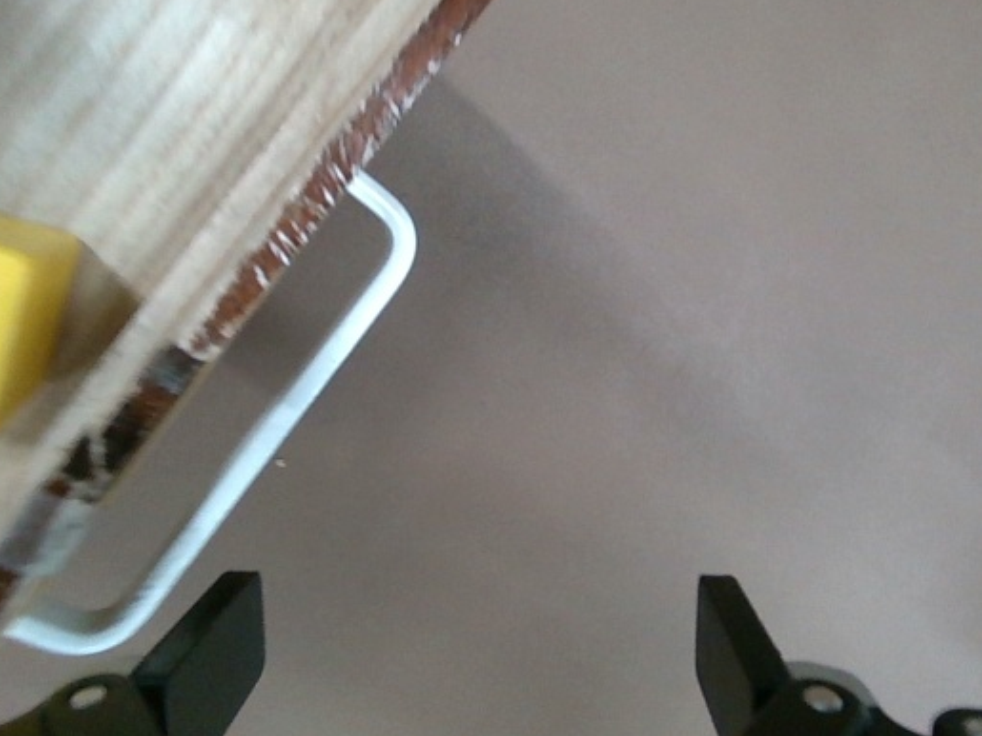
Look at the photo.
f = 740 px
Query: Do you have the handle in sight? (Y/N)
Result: Y.
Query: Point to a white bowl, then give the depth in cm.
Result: The camera can't see the white bowl from here.
